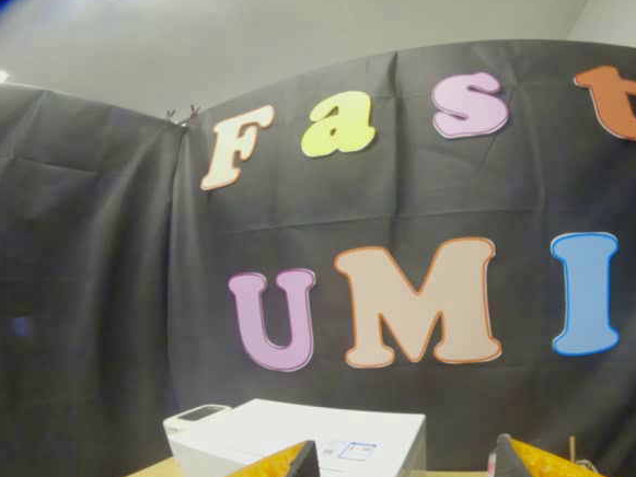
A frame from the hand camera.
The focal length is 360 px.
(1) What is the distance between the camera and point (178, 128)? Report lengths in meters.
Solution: It's 1.30 meters away.
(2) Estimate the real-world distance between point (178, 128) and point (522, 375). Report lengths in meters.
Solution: Best guess: 1.49 meters.
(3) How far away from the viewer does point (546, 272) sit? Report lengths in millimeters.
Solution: The camera is 619 millimeters from point (546, 272).
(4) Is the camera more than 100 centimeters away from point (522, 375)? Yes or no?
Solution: no
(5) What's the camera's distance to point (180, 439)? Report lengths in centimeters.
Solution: The depth is 53 centimeters.
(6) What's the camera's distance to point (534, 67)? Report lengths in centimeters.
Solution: Around 69 centimeters.
